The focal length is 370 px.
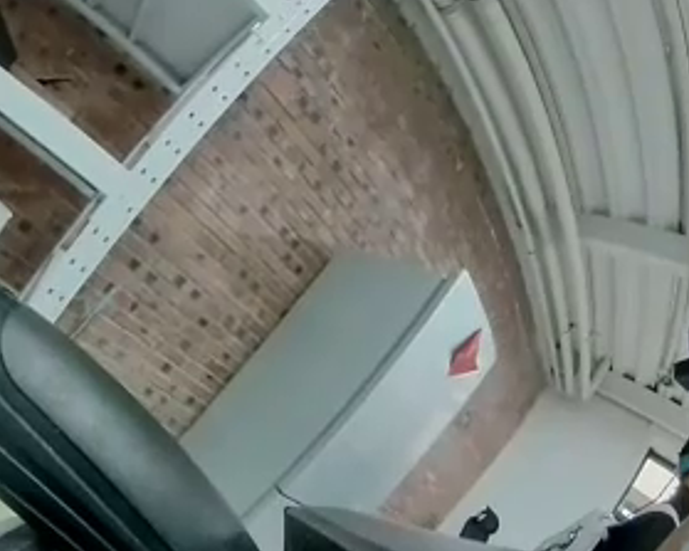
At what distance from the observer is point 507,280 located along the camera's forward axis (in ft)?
8.713

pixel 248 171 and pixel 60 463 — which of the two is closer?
pixel 60 463

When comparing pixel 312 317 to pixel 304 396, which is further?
pixel 312 317

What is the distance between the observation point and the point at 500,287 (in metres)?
2.616

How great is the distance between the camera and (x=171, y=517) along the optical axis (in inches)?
3.00

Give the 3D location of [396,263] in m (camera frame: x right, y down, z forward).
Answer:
(0.173, -0.042, 1.352)

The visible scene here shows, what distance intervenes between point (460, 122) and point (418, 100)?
33.6 centimetres

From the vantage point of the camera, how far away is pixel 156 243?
1152 mm

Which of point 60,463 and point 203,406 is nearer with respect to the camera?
point 60,463

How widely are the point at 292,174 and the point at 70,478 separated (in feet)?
4.766

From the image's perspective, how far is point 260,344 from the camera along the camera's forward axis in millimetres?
1499

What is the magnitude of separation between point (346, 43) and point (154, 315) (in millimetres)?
1317

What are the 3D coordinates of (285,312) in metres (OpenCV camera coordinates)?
(-0.236, 0.150, 1.548)

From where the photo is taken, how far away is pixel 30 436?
5.9 cm

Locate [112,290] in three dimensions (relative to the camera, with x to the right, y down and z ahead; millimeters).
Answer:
(-752, 32, 1076)

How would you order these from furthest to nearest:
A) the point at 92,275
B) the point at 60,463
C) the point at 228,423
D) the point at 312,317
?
the point at 312,317 → the point at 228,423 → the point at 92,275 → the point at 60,463

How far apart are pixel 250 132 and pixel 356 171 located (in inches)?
19.90

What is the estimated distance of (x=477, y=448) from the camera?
3190 millimetres

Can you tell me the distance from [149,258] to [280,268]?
52.7cm

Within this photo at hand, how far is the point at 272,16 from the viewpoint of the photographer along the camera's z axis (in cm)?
59.6

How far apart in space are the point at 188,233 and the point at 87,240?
2.529ft

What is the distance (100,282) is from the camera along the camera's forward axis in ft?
3.424

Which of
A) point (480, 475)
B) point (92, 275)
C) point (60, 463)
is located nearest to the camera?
point (60, 463)
